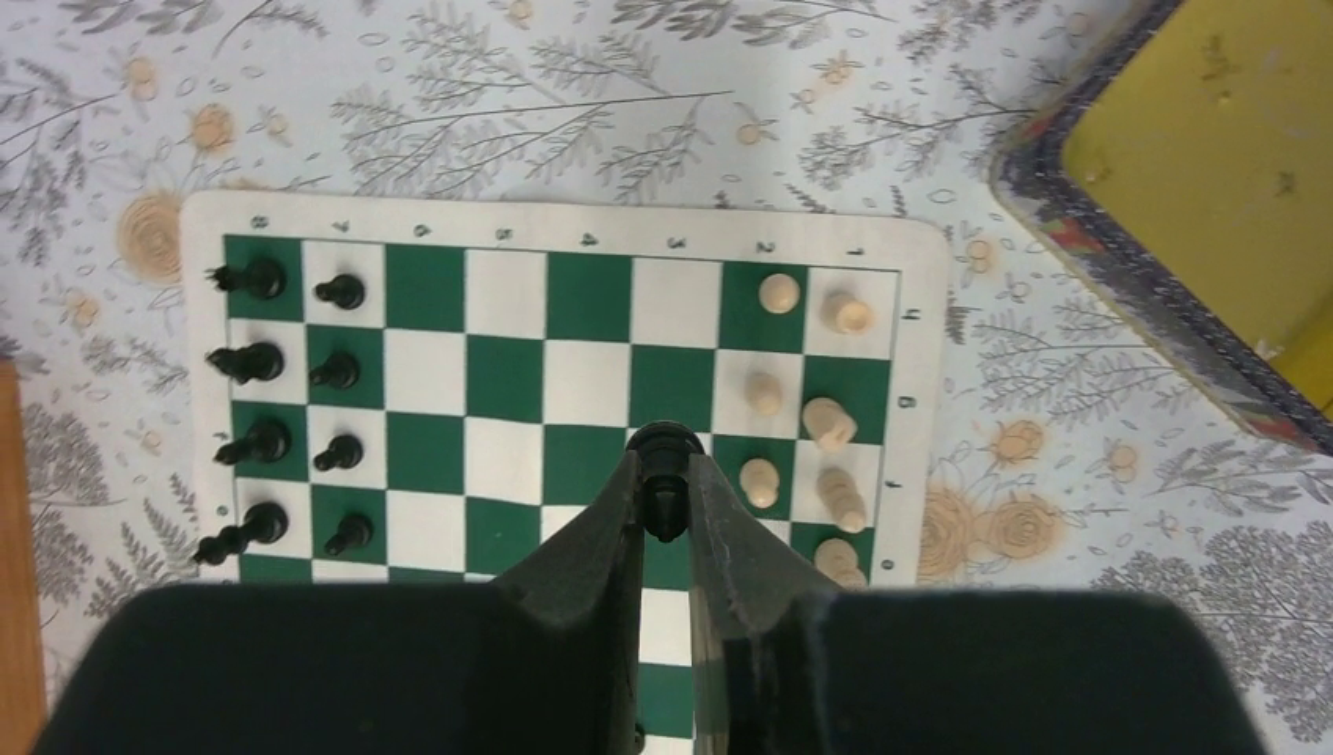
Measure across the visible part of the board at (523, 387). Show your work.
Actual size ≈ 33.4 cm
Opposite edges: (193, 386), (938, 390)
Size in pixels = √((938 − 193)² + (390 − 386)²) = 745 px
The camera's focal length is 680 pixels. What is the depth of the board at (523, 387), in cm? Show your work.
Distance = focal length × actual size / size in pixels = 680 × 33.4 / 745 = 30.5 cm
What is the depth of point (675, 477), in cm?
14.7
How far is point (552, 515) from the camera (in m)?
0.306
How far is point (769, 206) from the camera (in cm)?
28.3
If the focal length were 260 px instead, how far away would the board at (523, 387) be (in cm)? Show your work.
Distance = focal length × actual size / size in pixels = 260 × 33.4 / 745 = 11.7 cm
